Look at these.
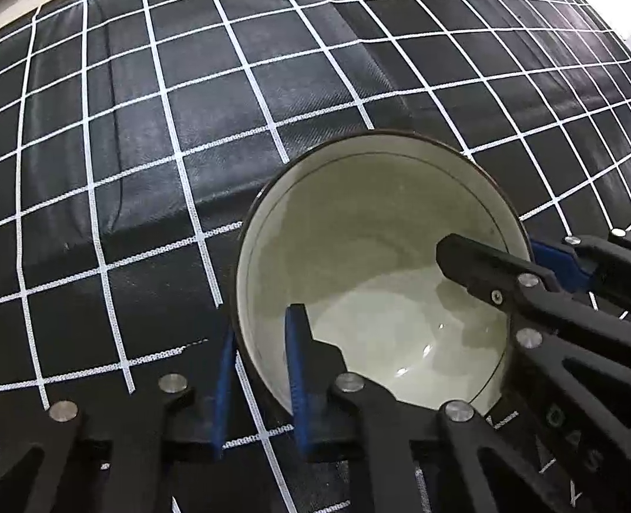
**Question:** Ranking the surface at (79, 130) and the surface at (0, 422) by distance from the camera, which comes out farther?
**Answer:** the surface at (79, 130)

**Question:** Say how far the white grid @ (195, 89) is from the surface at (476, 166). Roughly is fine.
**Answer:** They're about 0.15 m apart.

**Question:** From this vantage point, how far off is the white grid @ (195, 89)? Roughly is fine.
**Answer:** The white grid @ (195, 89) sits about 0.18 m away.

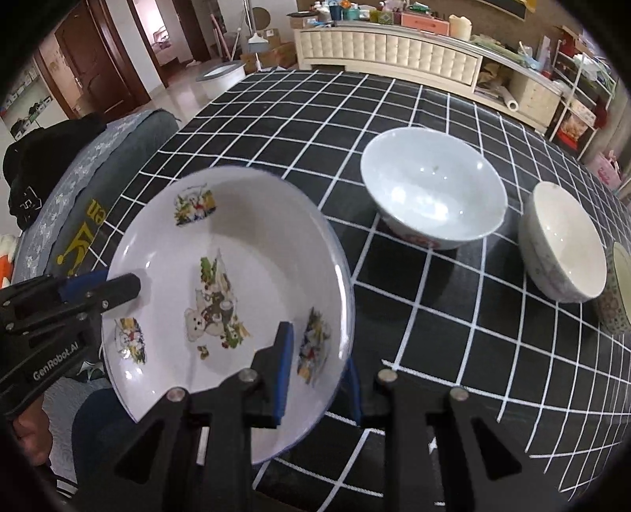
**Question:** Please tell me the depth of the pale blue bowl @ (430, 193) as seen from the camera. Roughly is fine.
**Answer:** About 0.19 m.

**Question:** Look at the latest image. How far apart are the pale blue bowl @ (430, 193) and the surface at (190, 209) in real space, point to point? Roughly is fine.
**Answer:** The distance is about 0.19 m.

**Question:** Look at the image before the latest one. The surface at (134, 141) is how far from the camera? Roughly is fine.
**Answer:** 0.17 m from the camera.

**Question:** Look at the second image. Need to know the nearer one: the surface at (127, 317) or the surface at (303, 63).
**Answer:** The surface at (127, 317) is closest.

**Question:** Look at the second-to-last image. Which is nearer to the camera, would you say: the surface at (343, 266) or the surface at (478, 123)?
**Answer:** The surface at (343, 266) is in front.

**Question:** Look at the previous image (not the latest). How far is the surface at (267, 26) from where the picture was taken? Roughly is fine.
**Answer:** Close to 0.20 m.

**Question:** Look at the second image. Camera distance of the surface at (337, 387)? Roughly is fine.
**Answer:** Close to 0.09 m.

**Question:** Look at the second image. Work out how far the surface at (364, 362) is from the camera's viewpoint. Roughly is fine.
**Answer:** Maybe 0.09 m.

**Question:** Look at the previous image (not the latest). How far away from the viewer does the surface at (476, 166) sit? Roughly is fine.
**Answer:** About 0.12 m from the camera.

